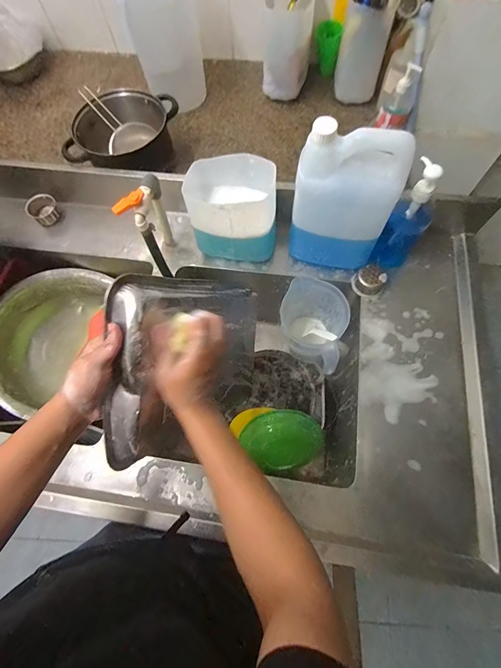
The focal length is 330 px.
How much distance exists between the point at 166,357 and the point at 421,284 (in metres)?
0.652

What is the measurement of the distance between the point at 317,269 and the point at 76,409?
0.600 m

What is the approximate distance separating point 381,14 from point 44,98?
995 millimetres

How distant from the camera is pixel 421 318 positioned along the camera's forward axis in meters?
0.735

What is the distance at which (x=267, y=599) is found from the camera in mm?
349

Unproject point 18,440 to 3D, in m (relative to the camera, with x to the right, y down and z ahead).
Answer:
(-0.274, 0.125, 0.385)

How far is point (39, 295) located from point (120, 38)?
0.901 m

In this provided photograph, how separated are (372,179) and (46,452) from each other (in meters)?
0.638

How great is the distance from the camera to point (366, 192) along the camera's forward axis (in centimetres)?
58.2

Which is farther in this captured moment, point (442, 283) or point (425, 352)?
point (442, 283)

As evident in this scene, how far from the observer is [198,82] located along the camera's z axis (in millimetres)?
965

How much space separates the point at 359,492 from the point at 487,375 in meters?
1.551

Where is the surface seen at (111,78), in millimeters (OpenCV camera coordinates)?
(-461, -848, 1080)

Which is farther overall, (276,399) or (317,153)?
(276,399)

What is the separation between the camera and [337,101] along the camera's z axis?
37.74 inches

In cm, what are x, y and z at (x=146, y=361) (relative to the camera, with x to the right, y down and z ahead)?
(-14.0, 3.7, 44.0)

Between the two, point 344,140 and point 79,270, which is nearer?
point 344,140

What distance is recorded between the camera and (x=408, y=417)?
65.6cm

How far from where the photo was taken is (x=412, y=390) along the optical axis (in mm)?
679

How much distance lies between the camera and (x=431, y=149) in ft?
3.059

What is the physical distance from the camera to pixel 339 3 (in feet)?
2.884

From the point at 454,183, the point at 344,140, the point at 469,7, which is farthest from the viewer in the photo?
the point at 454,183

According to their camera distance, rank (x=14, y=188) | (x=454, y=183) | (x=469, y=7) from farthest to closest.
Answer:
(x=454, y=183) > (x=14, y=188) > (x=469, y=7)
